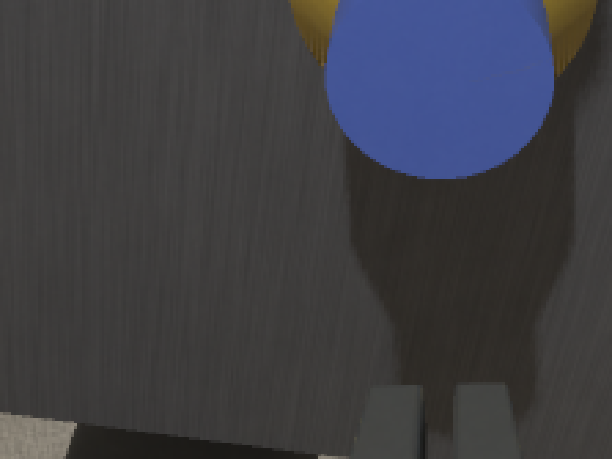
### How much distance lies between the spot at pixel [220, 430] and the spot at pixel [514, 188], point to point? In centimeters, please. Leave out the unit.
10.8

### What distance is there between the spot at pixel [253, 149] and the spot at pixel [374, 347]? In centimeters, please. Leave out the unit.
6.3

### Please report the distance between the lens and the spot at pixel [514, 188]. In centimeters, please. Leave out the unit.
28.3

